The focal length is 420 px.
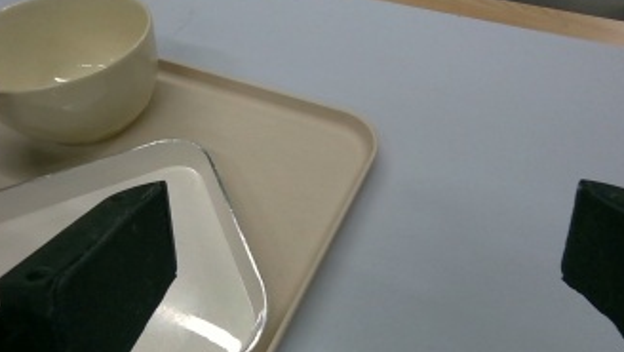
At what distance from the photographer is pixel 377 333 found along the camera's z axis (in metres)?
0.20

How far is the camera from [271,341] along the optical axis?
191 mm

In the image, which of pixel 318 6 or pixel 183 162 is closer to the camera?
pixel 183 162

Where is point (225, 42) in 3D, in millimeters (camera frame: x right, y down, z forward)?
(-77, -120, 373)

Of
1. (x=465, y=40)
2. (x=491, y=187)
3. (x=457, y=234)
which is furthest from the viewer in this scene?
(x=465, y=40)

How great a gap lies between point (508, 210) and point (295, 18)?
26.7 cm

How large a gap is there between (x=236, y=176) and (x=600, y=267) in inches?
8.36

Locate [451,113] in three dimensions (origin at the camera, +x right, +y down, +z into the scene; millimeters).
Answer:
(103, -46, 299)

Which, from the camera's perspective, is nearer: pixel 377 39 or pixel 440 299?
pixel 440 299

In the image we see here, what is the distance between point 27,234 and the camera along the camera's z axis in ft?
0.80

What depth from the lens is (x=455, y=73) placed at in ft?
1.08

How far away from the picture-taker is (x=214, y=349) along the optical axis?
7.73 inches

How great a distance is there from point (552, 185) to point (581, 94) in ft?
0.34

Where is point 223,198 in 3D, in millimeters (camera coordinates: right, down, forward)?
(-53, 14, 255)

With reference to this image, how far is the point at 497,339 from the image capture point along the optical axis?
19.4 cm

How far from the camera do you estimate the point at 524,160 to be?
0.874 ft

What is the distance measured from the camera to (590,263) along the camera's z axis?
3.43 inches

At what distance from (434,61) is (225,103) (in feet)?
0.57

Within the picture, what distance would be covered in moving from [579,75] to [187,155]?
310mm

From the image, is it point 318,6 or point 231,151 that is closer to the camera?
point 231,151

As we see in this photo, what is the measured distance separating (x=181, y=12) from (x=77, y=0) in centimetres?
12.3

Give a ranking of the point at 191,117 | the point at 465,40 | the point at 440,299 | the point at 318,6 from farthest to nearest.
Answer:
the point at 318,6 → the point at 465,40 → the point at 191,117 → the point at 440,299

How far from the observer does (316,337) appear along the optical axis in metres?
0.20
